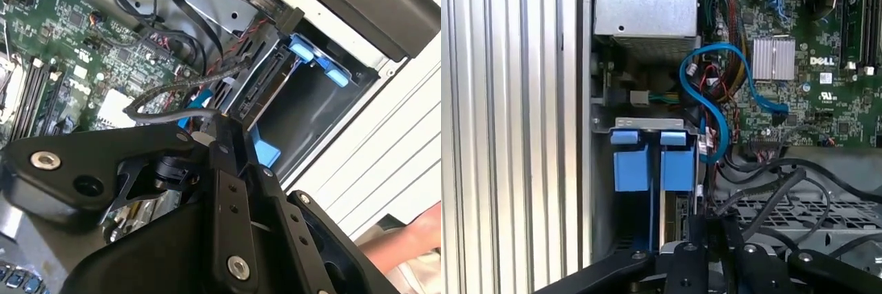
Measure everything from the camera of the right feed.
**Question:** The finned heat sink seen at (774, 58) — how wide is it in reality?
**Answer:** 4.3 cm

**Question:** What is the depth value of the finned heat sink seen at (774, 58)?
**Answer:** 33.2 cm

